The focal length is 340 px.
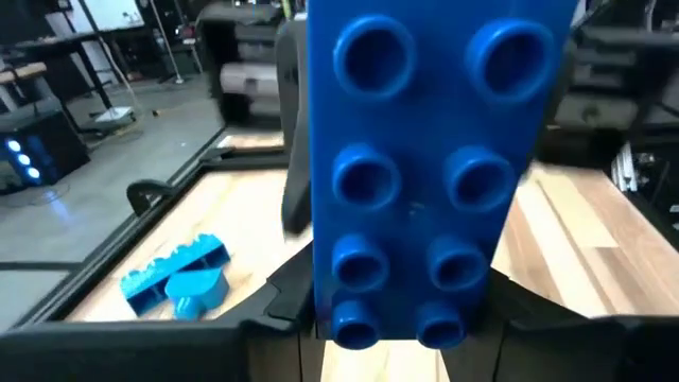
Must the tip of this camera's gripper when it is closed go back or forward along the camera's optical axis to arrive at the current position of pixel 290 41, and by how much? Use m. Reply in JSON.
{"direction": "forward", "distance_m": 0.023}

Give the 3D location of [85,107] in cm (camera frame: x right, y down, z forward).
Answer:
(-279.9, -93.7, 369.5)

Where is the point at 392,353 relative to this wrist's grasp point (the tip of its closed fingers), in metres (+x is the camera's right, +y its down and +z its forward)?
(0.037, 0.135, 0.220)

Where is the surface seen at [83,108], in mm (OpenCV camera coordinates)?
(-2808, -921, 3677)

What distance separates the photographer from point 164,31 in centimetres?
398.9

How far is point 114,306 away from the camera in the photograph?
0.43m

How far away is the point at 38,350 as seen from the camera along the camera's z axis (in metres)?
0.04

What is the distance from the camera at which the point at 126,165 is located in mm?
2970

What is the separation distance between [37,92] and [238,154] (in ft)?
10.74

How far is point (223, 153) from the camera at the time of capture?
758 millimetres

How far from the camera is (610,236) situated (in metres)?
0.42

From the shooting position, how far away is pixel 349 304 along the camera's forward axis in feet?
0.22

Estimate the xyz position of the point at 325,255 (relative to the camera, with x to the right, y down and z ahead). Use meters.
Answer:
(-0.003, 0.011, 0.063)

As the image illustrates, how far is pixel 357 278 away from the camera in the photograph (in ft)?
0.20

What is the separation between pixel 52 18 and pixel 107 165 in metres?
1.58

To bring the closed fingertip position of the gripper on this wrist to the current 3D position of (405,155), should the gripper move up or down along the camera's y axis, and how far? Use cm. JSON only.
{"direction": "up", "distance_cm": 2.5}

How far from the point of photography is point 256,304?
0.07 m

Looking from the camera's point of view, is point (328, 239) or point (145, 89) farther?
point (145, 89)

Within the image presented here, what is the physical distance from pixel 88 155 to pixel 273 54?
3.84 metres

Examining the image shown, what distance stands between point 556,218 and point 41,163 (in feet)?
11.68

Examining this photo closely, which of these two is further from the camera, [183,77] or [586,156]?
[183,77]

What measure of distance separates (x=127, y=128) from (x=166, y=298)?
4.09 meters

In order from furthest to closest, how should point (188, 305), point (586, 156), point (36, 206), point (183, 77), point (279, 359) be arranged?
point (183, 77)
point (36, 206)
point (188, 305)
point (586, 156)
point (279, 359)

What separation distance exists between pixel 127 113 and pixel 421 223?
434.0 cm

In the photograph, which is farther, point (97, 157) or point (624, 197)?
point (97, 157)

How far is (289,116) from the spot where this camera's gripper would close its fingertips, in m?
0.07

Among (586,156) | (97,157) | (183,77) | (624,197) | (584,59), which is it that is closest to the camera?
(584,59)
